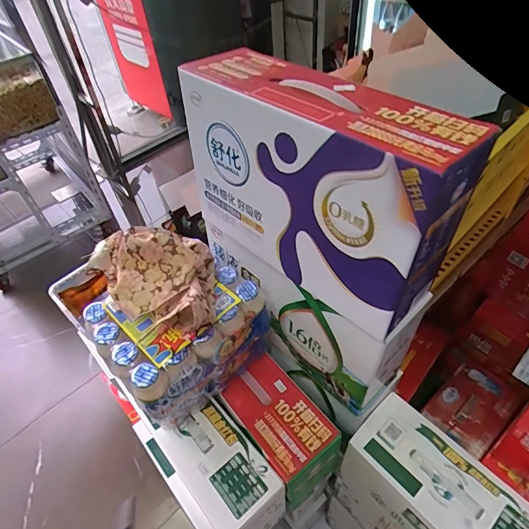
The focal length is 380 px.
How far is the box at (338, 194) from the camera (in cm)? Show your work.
Edge pixels: (178, 71), (469, 202)
True span ≈ 37.5 cm
Span in pixels = √((469 − 178)² + (202 − 71)²) = 319 px
Depth = focal length × true span ÷ span in pixels = 380 × 37.5 ÷ 319 = 44.7 cm
